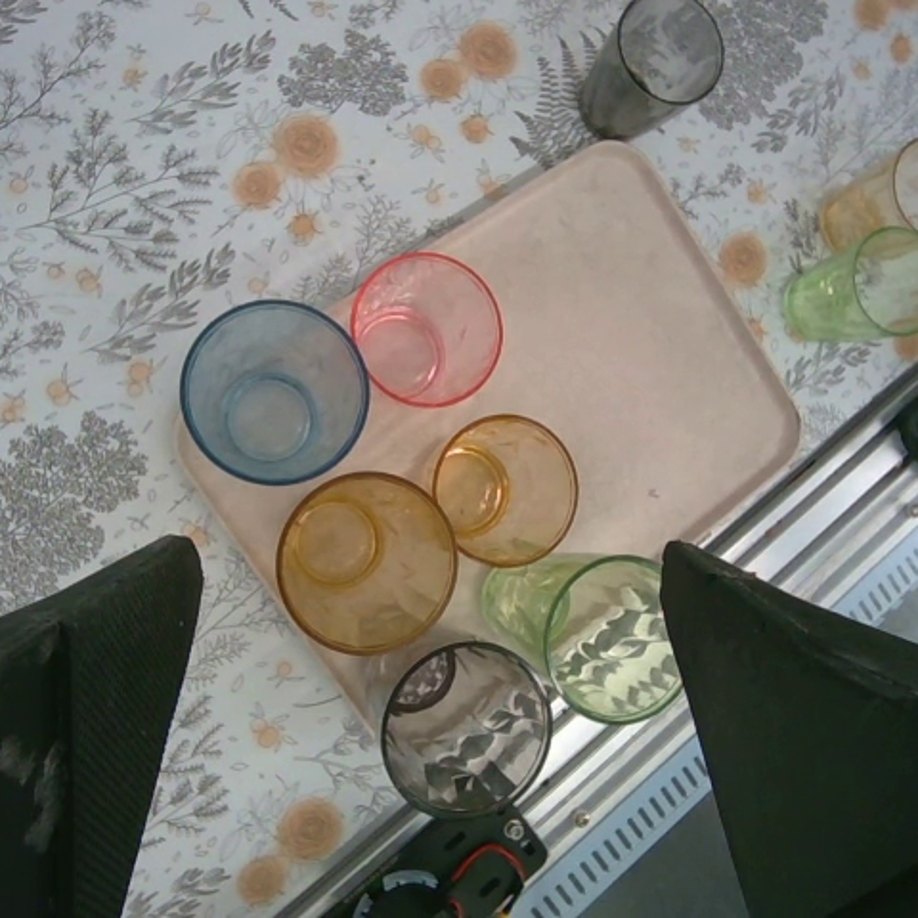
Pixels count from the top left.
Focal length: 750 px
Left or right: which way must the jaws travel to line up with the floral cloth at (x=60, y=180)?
Left.
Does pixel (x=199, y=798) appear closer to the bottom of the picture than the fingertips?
Yep.
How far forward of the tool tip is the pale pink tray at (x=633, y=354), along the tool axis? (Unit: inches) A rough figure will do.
12 inches.
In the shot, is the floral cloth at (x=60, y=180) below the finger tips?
Nope.
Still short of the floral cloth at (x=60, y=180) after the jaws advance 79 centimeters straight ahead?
Nope.
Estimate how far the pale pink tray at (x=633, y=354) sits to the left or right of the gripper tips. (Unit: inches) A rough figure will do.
Right by 6 inches.
